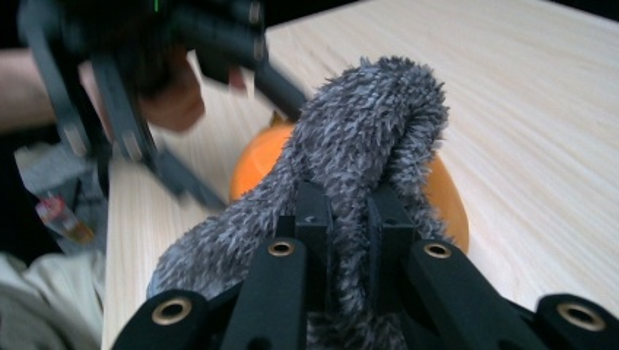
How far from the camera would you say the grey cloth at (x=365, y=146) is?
approximately 0.085 metres
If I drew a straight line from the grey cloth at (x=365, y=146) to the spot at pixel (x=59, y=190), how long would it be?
approximately 1.630 metres
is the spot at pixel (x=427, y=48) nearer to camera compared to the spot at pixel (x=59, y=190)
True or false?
true
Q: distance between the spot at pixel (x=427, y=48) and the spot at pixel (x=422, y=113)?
approximately 0.358 metres
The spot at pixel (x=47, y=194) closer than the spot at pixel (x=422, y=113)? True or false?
false
